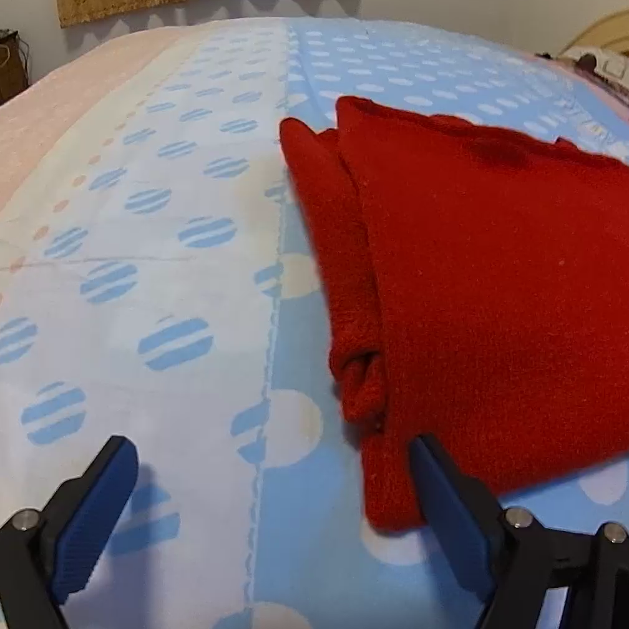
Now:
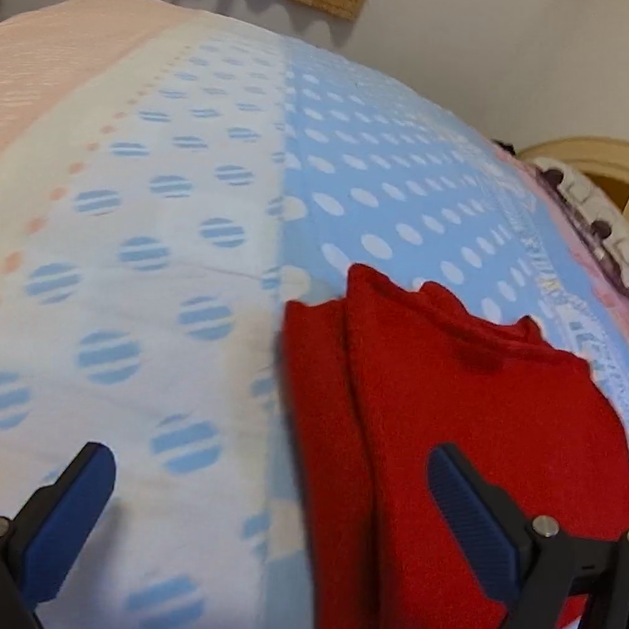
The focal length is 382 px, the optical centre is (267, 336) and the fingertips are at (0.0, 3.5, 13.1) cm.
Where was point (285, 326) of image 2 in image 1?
[286, 156]
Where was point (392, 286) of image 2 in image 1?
[382, 107]
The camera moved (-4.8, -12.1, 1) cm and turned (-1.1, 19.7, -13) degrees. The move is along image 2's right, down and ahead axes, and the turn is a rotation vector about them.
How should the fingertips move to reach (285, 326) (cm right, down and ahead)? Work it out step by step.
In image 1: (286, 156)
Lens distortion: too large to triangulate
Depth by eye ≈ 20.4 cm
Right of the camera = (x - centre x) · depth / focal length = (285 - 267) · 20.4 / 382 = 1.0 cm
Down from the camera = (y - centre y) · depth / focal length = (326 - 336) · 20.4 / 382 = -0.5 cm
Offset = (right, down, depth) - fingertips = (1.0, -0.5, 20.4) - (0.0, 3.5, 13.1) = (1.0, -4.0, 7.3) cm
Is that point where the fingertips would close? no
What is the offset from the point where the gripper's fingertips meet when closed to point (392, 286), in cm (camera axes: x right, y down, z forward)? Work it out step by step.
In image 1: (382, 107)
Lens distortion: too large to triangulate
Depth by eye ≈ 23.4 cm
Right of the camera ≈ 8.0 cm
Down from the camera ≈ -3.2 cm
Offset = (right, down, depth) - fingertips = (8.0, -3.2, 23.4) - (0.0, 3.5, 13.1) = (8.0, -6.7, 10.3) cm
Is that point where the fingertips would close? no
